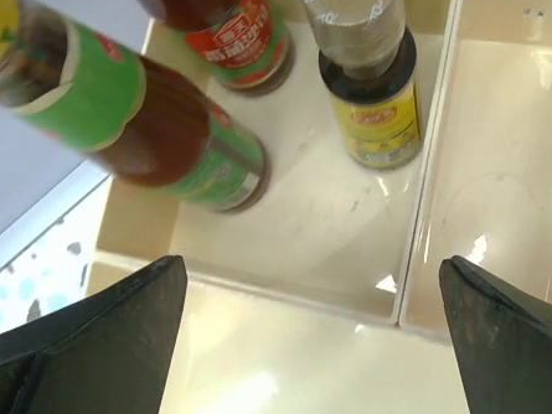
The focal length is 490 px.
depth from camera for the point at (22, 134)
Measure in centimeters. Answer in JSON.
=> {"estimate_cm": 30.4}
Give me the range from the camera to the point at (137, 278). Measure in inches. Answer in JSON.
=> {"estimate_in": 5.0}
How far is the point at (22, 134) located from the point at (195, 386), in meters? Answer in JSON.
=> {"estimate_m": 0.182}
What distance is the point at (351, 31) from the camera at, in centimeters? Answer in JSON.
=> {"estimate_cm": 14.1}
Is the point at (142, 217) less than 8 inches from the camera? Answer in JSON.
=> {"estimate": false}
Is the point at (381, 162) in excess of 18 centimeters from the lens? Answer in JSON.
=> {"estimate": true}
